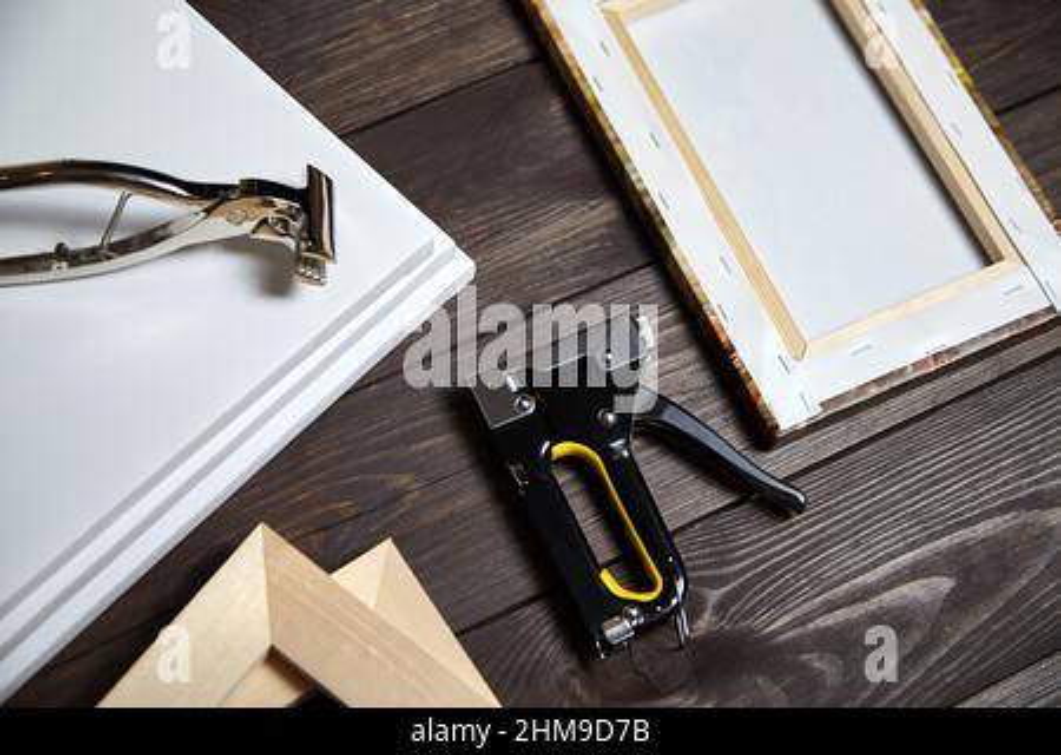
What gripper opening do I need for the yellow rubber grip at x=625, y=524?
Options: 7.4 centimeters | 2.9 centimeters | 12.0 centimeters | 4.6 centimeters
2.9 centimeters
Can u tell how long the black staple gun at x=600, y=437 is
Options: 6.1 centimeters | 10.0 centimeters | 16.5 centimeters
16.5 centimeters
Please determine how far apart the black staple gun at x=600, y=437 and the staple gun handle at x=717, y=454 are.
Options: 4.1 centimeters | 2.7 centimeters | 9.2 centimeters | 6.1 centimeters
6.1 centimeters
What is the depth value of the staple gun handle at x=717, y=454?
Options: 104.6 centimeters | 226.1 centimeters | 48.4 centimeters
104.6 centimeters
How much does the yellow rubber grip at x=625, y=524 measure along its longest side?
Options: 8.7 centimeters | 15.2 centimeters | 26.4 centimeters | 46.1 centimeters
8.7 centimeters
